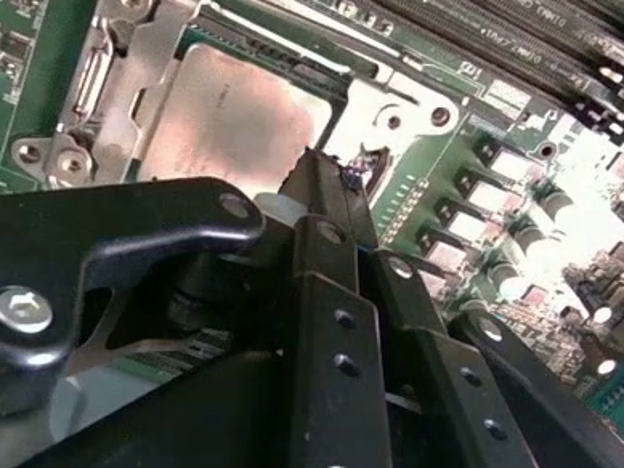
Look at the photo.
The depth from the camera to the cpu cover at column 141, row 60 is 6 in.
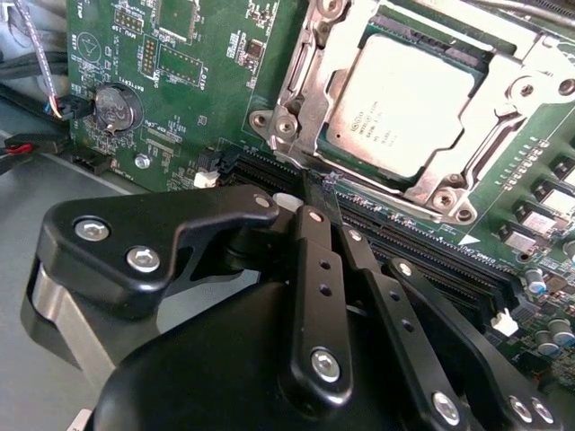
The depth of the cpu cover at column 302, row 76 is 5 in.
